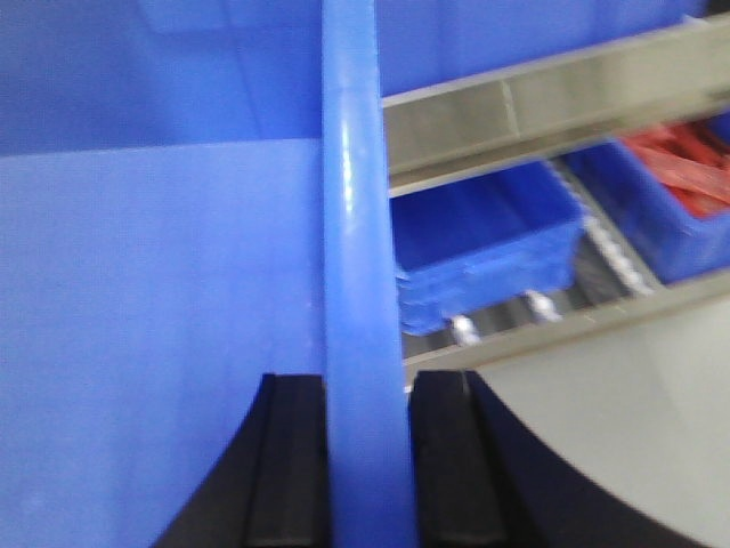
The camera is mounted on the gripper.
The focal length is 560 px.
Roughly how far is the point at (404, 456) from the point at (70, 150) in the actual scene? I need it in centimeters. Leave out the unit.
30.4
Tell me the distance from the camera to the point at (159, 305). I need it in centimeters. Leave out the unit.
29.1
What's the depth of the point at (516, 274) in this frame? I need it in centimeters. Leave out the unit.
90.6
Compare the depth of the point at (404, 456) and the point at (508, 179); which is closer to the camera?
point at (404, 456)
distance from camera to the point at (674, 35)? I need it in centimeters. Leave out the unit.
44.8
